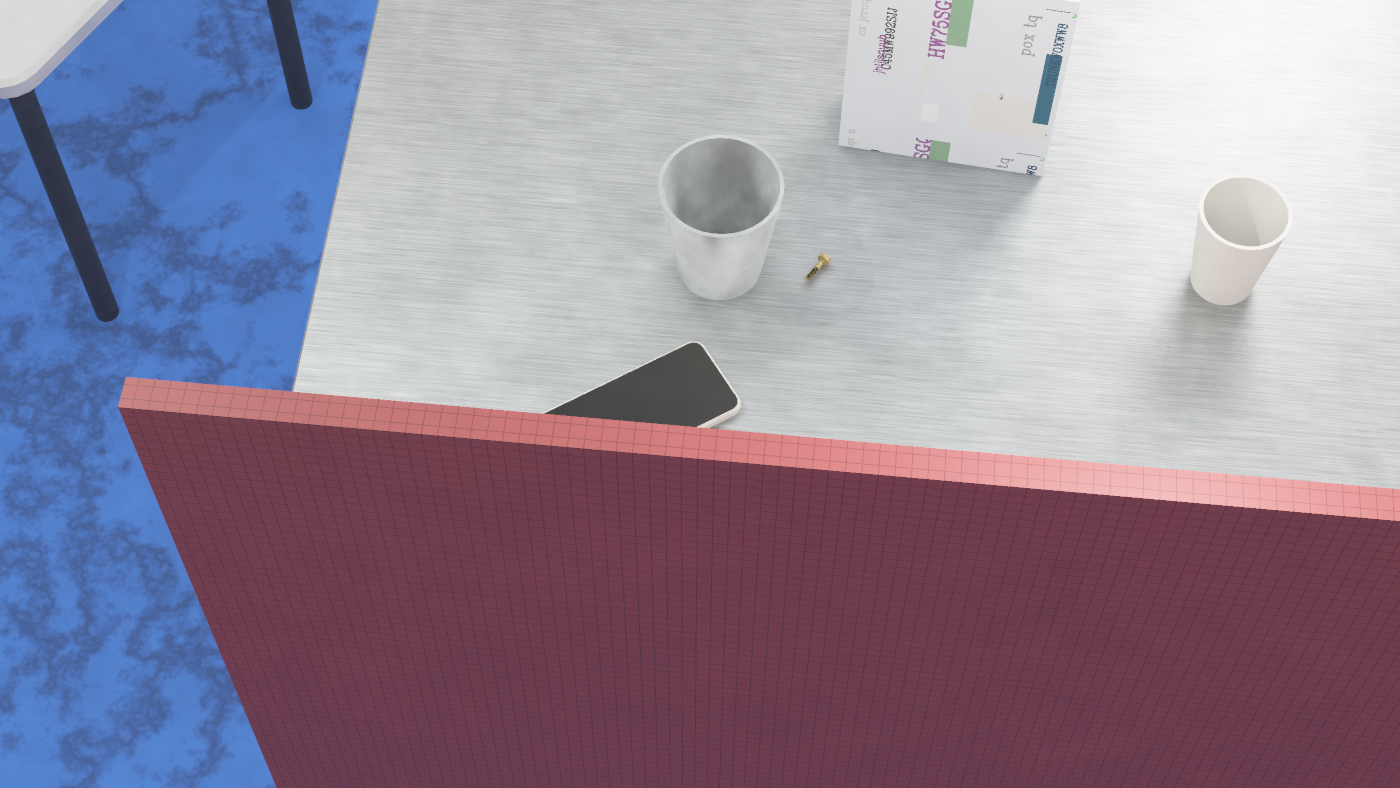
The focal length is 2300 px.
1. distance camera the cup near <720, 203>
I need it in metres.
I'd say 1.73 metres.
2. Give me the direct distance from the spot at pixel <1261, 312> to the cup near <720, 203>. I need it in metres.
0.41 metres or so.
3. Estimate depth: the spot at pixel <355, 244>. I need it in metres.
Somewhere near 1.75 metres.
